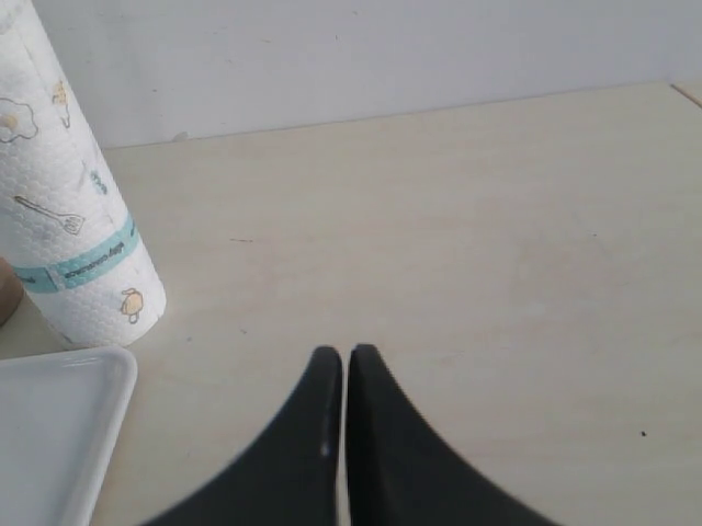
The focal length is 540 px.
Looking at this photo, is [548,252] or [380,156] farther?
[380,156]

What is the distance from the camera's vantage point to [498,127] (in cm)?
61.6

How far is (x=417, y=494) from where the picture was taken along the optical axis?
65 mm

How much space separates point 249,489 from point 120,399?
32.5cm

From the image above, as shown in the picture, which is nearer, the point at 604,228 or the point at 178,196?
the point at 604,228

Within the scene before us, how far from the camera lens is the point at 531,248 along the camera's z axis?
432 mm

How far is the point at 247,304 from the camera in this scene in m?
0.420

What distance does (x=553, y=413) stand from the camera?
12.18 inches

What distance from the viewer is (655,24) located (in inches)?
24.03

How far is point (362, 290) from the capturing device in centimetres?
41.6

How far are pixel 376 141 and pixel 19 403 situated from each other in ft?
1.400

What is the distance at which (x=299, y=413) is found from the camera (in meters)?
0.087

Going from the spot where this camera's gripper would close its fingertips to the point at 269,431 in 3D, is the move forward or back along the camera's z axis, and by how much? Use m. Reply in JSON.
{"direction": "back", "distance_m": 0.039}

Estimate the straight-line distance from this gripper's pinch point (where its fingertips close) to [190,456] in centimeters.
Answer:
23.6

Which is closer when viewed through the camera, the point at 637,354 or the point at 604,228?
the point at 637,354

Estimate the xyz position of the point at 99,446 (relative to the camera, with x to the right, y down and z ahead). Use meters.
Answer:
(-0.148, 0.122, 0.322)

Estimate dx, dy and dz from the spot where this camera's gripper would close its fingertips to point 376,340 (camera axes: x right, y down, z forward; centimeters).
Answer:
(1.9, 3.7, 25.2)

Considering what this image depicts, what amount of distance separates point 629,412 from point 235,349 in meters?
0.249

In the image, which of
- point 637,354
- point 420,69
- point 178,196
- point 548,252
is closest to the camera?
point 637,354

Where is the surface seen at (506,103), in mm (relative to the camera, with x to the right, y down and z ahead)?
(192, -168, 666)

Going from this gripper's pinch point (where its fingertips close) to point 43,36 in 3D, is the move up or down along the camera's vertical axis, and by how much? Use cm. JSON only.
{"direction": "up", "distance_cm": 14.8}

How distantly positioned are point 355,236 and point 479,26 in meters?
0.306

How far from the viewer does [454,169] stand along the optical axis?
55.2 cm

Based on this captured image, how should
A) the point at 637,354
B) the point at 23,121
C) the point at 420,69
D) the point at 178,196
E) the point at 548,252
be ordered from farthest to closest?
the point at 420,69 > the point at 178,196 > the point at 548,252 > the point at 637,354 > the point at 23,121

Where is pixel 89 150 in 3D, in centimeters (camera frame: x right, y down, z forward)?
(-16.2, -5.6, 34.0)

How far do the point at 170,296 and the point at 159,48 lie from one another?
33.2cm

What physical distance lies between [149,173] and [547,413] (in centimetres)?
50.4
